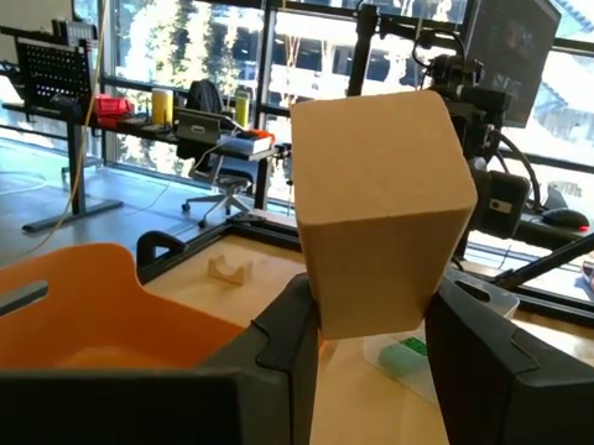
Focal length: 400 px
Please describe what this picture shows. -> A gripper with dark fingers holds an object above a wooden work surface, with an open container nearby and desks, an office chair and large windows in the background.
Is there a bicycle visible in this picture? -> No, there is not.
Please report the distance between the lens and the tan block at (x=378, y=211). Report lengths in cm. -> ~5.7 cm
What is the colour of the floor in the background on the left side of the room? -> The floor appears bluish grey.
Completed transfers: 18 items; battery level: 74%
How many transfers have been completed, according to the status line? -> 18 items
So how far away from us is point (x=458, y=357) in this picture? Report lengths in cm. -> ~7.6 cm
